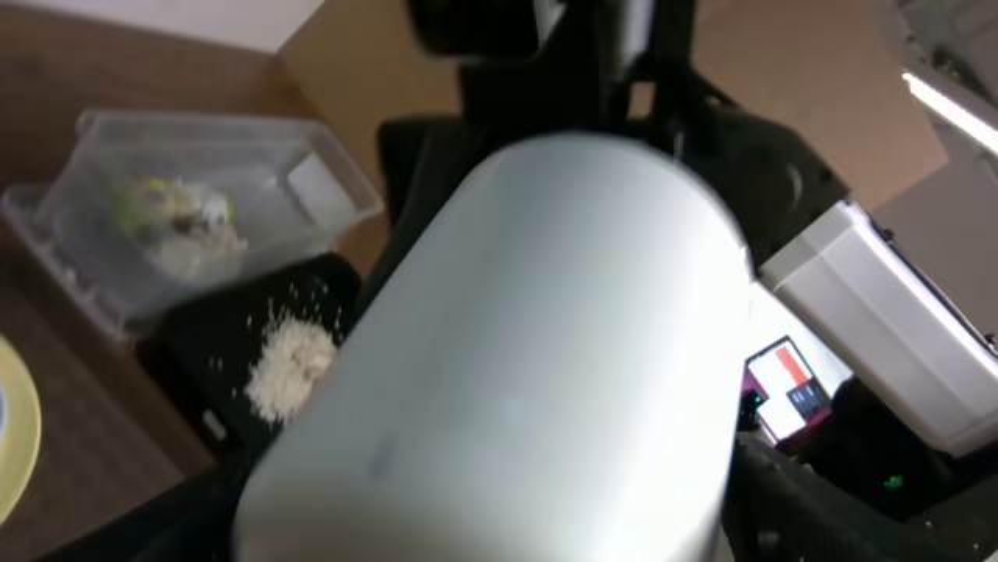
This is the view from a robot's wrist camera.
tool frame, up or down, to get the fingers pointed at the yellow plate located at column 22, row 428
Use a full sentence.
In gripper coordinates, the vertical direction toward the yellow plate located at column 22, row 428 is down.
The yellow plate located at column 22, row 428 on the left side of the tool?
yes
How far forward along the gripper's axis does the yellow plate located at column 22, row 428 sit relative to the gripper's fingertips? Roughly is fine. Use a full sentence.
The remaining forward travel before the fingers are even with the yellow plate located at column 22, row 428 is 15cm.
